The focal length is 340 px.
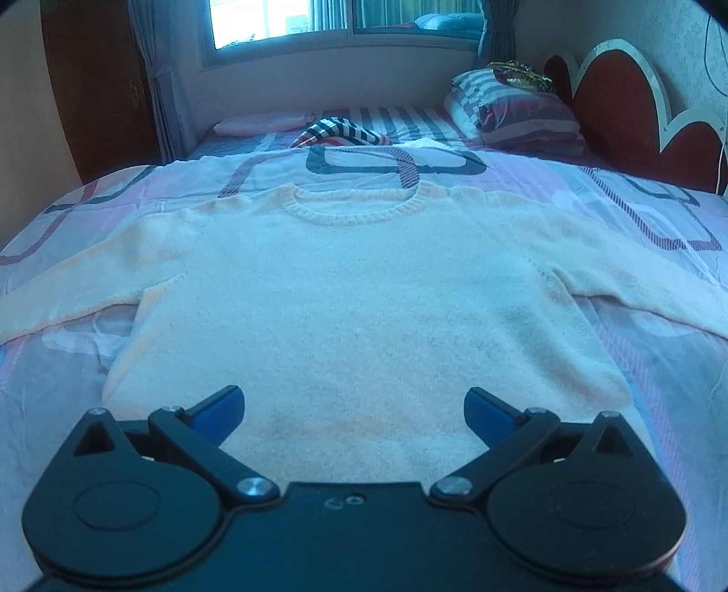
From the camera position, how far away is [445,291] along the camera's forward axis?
0.826 feet

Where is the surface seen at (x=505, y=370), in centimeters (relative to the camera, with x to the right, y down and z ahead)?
(9.6, 4.1, 19.9)

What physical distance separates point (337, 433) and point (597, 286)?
25.4cm

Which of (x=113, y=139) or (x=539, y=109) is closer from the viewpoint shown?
(x=539, y=109)

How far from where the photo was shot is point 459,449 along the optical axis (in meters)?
0.17

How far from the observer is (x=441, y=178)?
1.323 feet

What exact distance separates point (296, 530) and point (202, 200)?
0.43m

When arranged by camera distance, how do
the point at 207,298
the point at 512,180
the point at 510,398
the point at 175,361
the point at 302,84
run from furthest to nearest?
the point at 302,84
the point at 512,180
the point at 207,298
the point at 175,361
the point at 510,398

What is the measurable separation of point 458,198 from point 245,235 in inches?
9.26

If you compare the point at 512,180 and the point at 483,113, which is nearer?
the point at 512,180

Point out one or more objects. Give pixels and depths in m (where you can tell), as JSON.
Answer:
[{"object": "window", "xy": [346, 18]}, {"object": "patterned bedcover", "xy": [636, 219], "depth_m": 0.348}, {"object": "striped cloth", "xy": [342, 132], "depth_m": 0.873}, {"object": "red scalloped headboard", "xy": [610, 83]}, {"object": "cream knitted sweater", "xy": [355, 290], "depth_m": 0.257}]

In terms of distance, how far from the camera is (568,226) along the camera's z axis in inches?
12.63

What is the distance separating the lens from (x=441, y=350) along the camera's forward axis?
213 millimetres

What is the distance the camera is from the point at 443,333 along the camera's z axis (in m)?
0.22

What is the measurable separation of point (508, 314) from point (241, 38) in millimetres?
2288

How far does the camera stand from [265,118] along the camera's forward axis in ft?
5.13

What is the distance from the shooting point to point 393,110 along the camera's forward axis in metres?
1.64

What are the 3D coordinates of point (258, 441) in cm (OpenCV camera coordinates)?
(-5.3, 7.4, 17.2)
